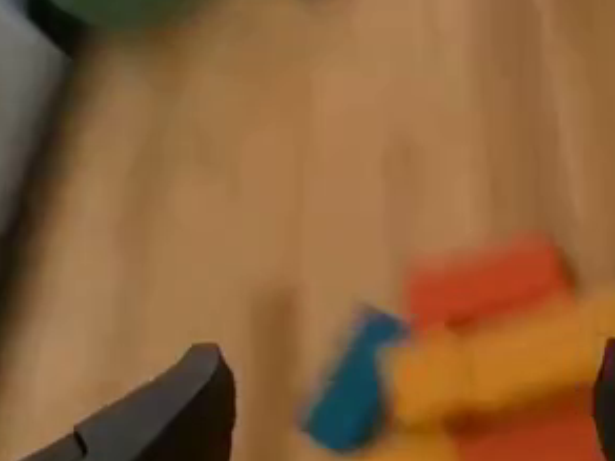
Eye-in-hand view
The distance from the camera to point 209,451 is 3.5 inches.
distance from point 209,451 to point 329,135 is roughly 11.6 inches
Point 329,135 sits 14.7 inches from the camera.
From the viewpoint of this photo, point 552,78 is 12.4 inches away.
Point 382,207 appears at a camera distance of 12.9 inches.
Looking at point 38,455 and point 97,186, the one further back is point 97,186.
Point 97,186 and point 38,455 sit about 16.2 inches from each other.
